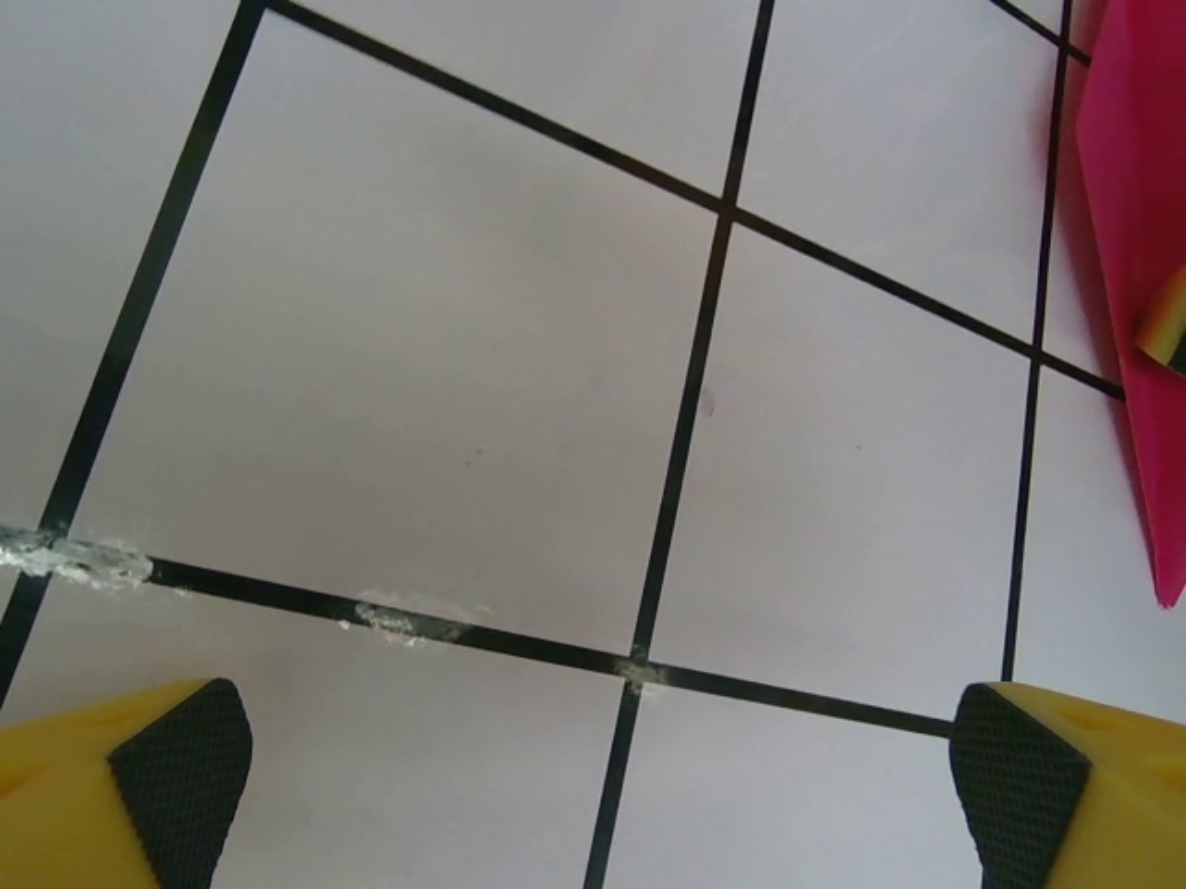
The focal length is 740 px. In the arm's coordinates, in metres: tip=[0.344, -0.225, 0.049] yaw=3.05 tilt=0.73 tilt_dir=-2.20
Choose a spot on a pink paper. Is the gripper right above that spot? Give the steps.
Pink paper: at (1122, 223)
Going straight down, the gripper lands at: (504, 671)
Gap right in the picture ≈ 0.178 m
Gap up in the picture ≈ 0.115 m
Picture right, in the arm's axes = (cos(yaw), sin(yaw)) = (cos(3.05), sin(3.05)) = (-0.996, 0.091)
Picture up, in the arm's axes = (-sin(yaw), cos(yaw)) = (-0.091, -0.996)
Move = gap right × picture right + gap up × picture up = 0.178 × (-0.996, 0.091) + 0.115 × (-0.091, -0.996) = (-0.188, -0.098) m
Goal = tip + move = (0.344, -0.225) + (-0.188, -0.098) = (0.156, -0.323) m
Distance to move = √((-0.188)² + (-0.098)²) = 0.212 m
Lined up (within 0.02 m)? 0.212 ≥ 0.02, so no
